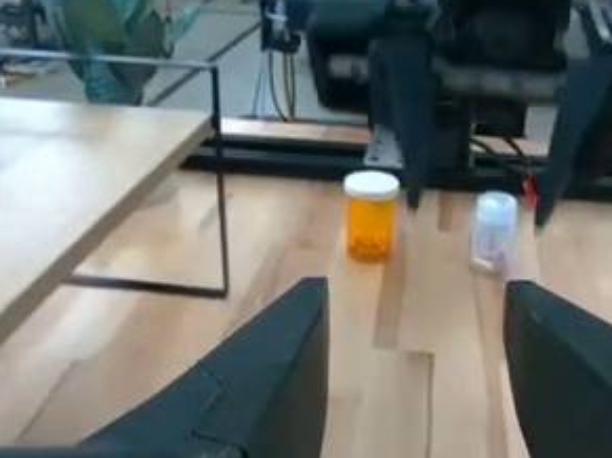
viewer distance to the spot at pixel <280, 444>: 7.2 cm
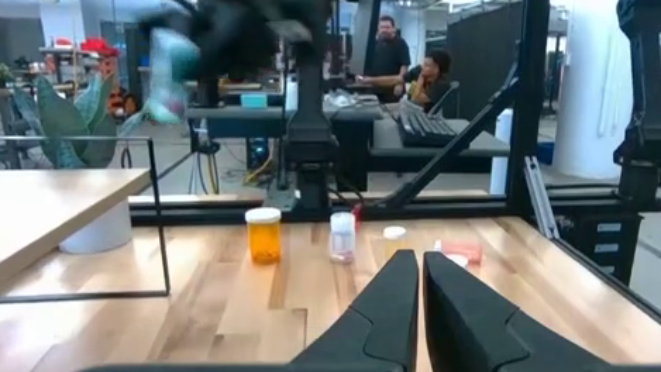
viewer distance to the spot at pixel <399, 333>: 6.5 cm
